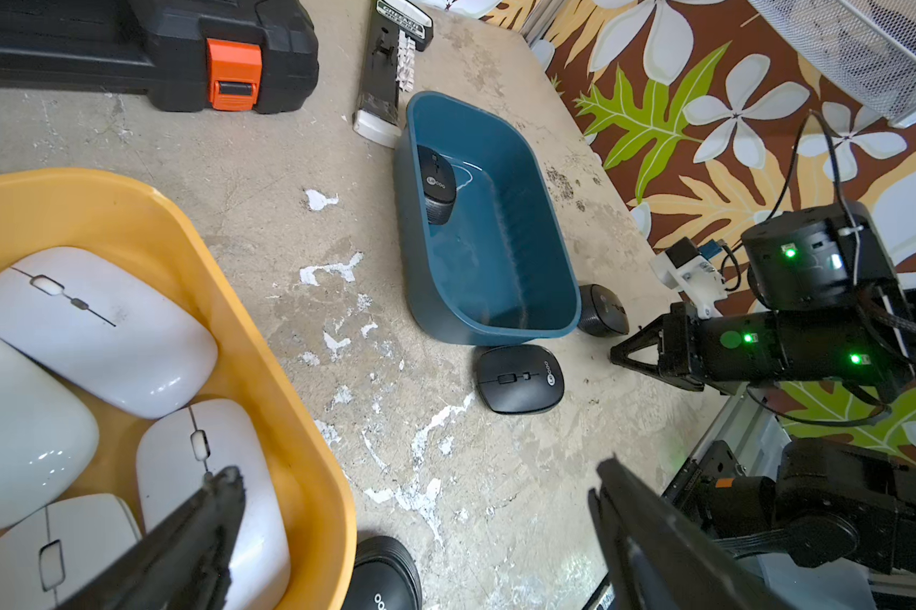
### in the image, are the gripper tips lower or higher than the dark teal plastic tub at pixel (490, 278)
Lower

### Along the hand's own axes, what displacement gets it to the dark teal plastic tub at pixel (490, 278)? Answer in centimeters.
7 cm right, 9 cm down and 29 cm forward

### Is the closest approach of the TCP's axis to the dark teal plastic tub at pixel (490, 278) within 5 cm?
No

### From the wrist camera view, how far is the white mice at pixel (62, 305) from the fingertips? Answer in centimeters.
Roughly 21 cm

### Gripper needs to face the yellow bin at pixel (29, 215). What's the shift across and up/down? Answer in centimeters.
20 cm left and 3 cm up

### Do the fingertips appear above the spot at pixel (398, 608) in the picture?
Yes

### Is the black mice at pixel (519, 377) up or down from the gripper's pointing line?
Down

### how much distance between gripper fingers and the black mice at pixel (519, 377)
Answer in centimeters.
Roughly 24 cm

